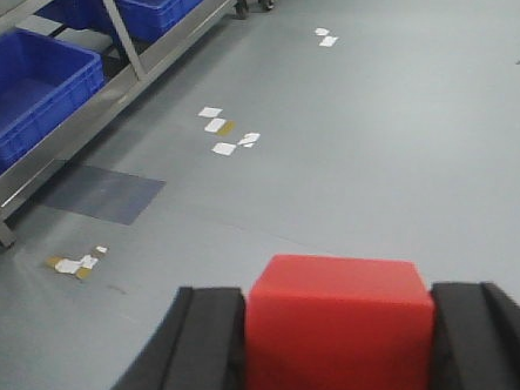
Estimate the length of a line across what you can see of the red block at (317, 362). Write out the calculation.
Real size ~ 3.3 cm
Edges: (245, 360), (428, 366)
Size in pixels = sqrt((428 - 245)**2 + (366 - 360)**2) = 183 px
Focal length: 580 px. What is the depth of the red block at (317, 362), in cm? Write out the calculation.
Depth = focal length * real size / size in pixels = 580 * 3.3 / 183 = 10.5 cm
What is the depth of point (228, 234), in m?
1.45
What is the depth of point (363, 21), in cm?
210.3
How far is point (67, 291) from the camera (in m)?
1.40
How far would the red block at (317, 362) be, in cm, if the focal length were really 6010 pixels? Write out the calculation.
Depth = focal length * real size / size in pixels = 6010 * 3.3 / 183 = 108.4 cm
